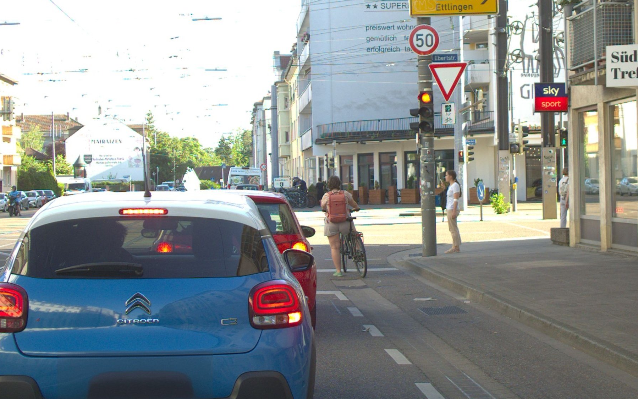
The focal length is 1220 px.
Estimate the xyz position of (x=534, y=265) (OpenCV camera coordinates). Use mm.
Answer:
(3371, 1027, 19000)

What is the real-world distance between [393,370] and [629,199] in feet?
39.5

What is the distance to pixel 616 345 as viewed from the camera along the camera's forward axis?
10336 millimetres

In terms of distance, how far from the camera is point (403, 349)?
448 inches

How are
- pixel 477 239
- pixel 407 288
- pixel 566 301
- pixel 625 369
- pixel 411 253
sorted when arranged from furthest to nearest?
pixel 477 239, pixel 411 253, pixel 407 288, pixel 566 301, pixel 625 369

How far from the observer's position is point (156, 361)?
5.54 metres

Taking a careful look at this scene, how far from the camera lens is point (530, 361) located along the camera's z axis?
10360 mm

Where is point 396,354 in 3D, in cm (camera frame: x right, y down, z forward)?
(71, 140, 1108)

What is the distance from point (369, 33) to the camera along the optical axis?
7391cm

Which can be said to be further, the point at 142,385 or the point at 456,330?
the point at 456,330

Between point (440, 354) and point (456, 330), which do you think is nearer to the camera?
point (440, 354)

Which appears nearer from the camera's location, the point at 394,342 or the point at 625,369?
the point at 625,369

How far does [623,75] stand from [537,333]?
22.1ft

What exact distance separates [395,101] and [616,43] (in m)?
55.1

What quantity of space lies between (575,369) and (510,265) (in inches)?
377

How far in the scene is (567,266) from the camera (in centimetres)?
1859

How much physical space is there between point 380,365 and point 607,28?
1045cm

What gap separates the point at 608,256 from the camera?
808 inches

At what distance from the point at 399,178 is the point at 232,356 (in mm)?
73858

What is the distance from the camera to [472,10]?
23.1 m

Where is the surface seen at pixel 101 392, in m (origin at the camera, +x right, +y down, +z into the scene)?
(-0.99, 0.87, 5.52)

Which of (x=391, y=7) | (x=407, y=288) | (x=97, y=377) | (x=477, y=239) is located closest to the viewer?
(x=97, y=377)

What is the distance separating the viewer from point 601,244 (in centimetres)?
2228
